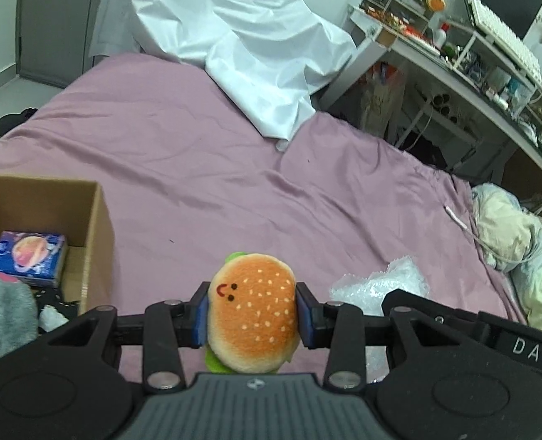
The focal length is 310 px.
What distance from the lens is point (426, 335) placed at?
8.3cm

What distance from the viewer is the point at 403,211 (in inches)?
18.48

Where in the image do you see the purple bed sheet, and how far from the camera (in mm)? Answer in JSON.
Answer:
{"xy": [183, 170], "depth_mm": 356}

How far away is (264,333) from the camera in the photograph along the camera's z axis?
4.50 inches

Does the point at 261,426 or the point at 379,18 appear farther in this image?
the point at 379,18

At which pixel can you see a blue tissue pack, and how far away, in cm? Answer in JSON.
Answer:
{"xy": [29, 256], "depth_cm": 19.5}

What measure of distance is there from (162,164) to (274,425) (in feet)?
1.133

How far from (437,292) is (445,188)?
0.309 meters

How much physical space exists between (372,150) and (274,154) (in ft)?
0.721

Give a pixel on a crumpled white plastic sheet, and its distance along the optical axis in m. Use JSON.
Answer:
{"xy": [241, 42], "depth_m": 0.590}

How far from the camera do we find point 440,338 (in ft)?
0.255

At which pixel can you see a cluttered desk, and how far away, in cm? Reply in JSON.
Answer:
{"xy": [466, 62], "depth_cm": 68.7}

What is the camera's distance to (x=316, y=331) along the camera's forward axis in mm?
99

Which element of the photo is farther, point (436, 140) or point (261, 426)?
point (436, 140)

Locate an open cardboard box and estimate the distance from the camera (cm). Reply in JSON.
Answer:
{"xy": [95, 224], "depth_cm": 17.8}

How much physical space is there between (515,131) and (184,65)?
789 millimetres

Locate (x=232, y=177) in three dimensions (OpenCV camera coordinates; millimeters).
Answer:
(-47, -52, 376)

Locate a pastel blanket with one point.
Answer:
[540,270]

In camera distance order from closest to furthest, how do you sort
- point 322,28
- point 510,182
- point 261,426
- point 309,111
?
point 261,426, point 309,111, point 322,28, point 510,182

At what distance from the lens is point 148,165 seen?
0.342 meters

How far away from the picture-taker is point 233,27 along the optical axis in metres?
0.612

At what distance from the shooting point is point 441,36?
716 millimetres

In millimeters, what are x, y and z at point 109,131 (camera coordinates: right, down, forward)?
(-210, -116, 355)
